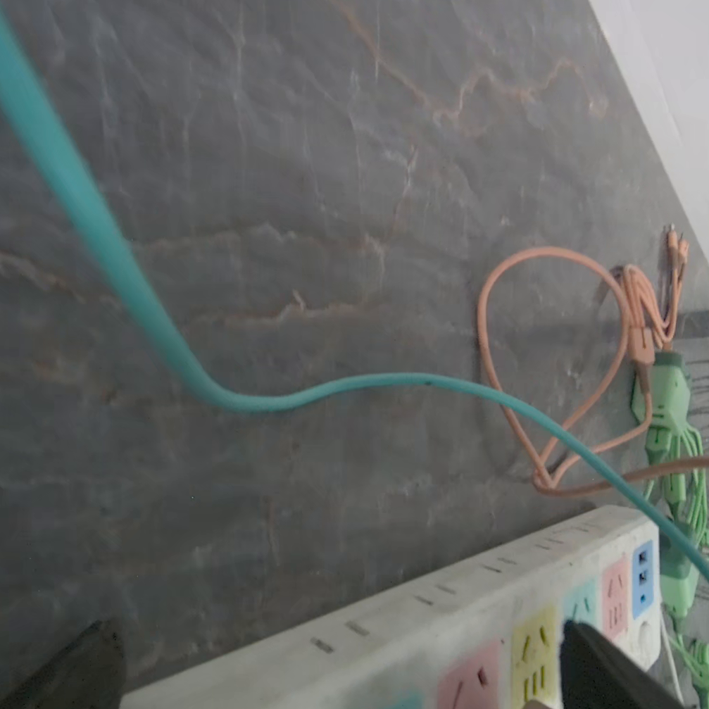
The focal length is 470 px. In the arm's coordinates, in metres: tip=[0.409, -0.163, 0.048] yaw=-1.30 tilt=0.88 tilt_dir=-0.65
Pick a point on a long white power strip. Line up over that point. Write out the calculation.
Long white power strip: at (438, 655)
Where the gripper would land: (234, 576)
Offset right in the image ≈ 0.038 m
Offset up in the image ≈ -0.019 m
Image right, in the arm's axes = (cos(yaw), sin(yaw)) = (cos(-1.30), sin(-1.30)) = (0.267, -0.964)
Image up, in the arm's axes = (-sin(yaw), cos(yaw)) = (0.964, 0.267)
Move = offset right × image right + offset up × image up = 0.038 × (0.267, -0.964) + (-0.019) × (0.964, 0.267) = (-0.008, -0.042) m
Goal = tip + move = (0.409, -0.163) + (-0.008, -0.042) = (0.401, -0.205) m
Distance to move = √((-0.008)² + (-0.042)²) = 0.043 m
Already lined up (within 0.02 m)? 0.043 ≥ 0.02, so no
